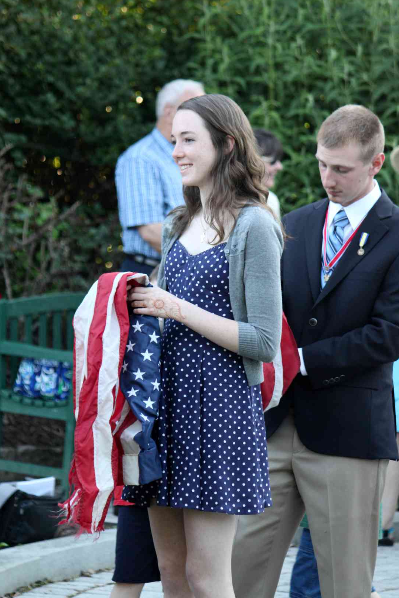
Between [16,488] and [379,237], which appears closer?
[379,237]

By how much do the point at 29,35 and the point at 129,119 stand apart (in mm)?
1221

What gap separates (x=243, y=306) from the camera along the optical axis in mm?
5150

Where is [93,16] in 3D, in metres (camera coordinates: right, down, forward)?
(-0.88, -2.33, 14.00)

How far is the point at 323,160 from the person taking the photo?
6.03m

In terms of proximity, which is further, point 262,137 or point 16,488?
point 262,137

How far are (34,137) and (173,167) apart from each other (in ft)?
12.9

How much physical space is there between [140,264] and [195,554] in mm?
5092

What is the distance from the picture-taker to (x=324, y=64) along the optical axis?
12905 millimetres

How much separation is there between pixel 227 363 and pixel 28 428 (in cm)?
707

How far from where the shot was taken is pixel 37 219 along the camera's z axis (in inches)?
500

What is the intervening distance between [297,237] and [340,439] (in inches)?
33.6

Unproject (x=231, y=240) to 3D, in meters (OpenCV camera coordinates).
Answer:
(0.10, -0.18, 5.16)

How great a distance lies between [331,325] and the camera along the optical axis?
595 centimetres

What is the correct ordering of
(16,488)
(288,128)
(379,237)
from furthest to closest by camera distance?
(288,128) > (16,488) > (379,237)

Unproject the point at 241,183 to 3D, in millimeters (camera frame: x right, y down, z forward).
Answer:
(134, -370, 5425)

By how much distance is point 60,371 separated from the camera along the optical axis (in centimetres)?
981

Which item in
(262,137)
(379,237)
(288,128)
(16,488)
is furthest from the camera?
(288,128)

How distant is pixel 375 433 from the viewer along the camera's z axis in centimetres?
581

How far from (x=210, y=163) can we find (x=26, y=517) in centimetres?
400

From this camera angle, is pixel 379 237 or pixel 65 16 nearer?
pixel 379 237

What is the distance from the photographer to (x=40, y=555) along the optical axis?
8.33 metres

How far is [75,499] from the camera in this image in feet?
16.0
